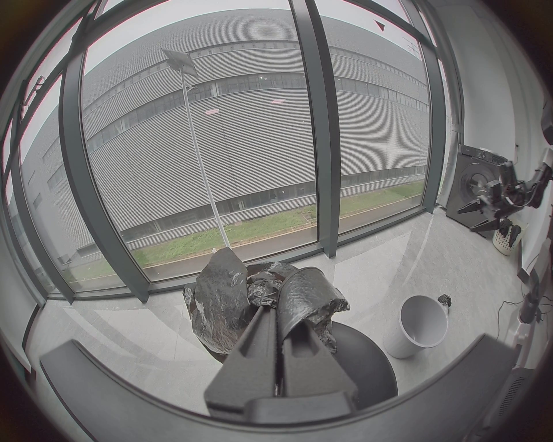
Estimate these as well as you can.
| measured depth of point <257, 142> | 64.6 cm. |
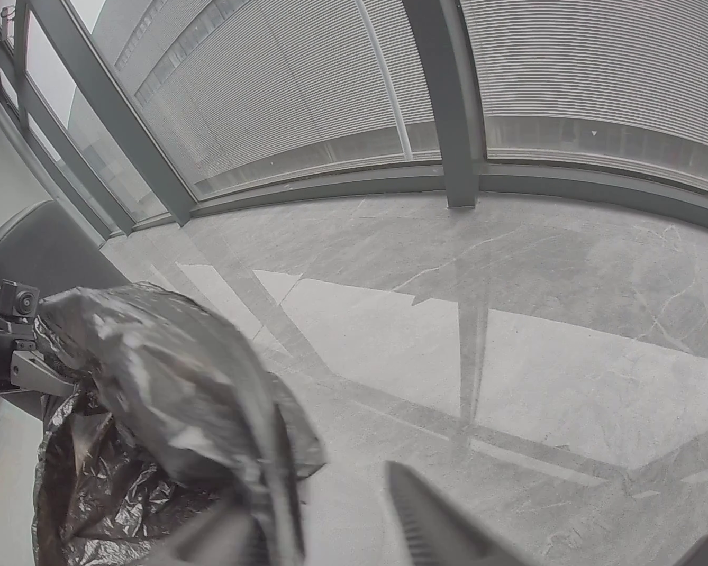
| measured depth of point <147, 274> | 111.8 cm. |
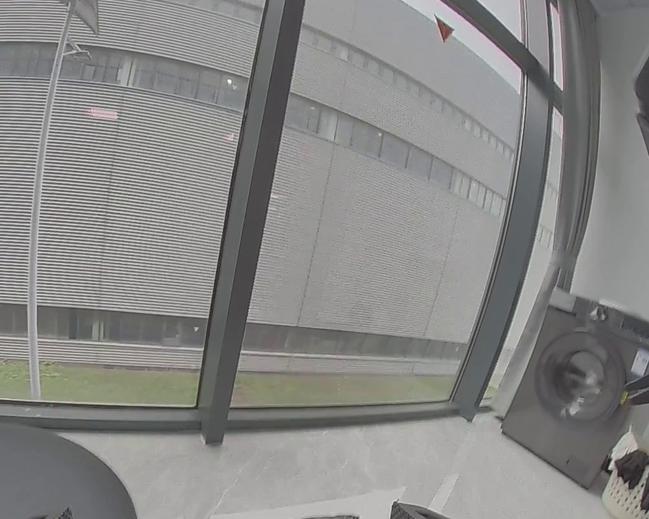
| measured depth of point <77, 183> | 79.4 cm. |
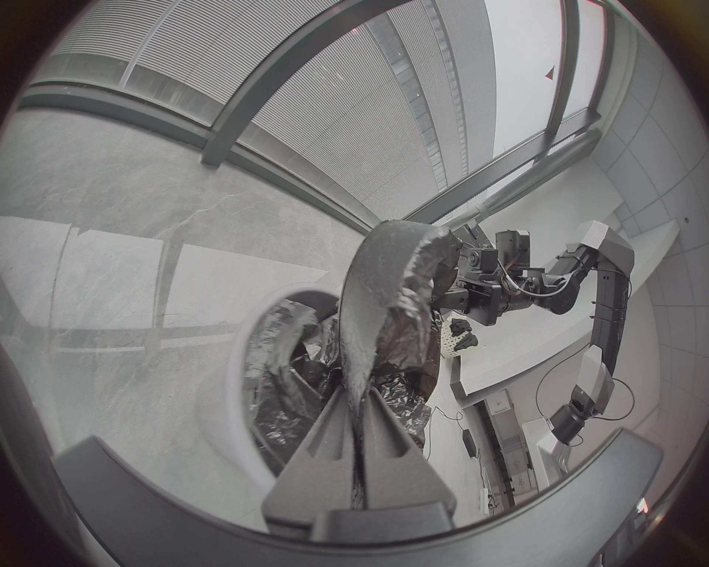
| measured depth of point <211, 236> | 37.7 cm. |
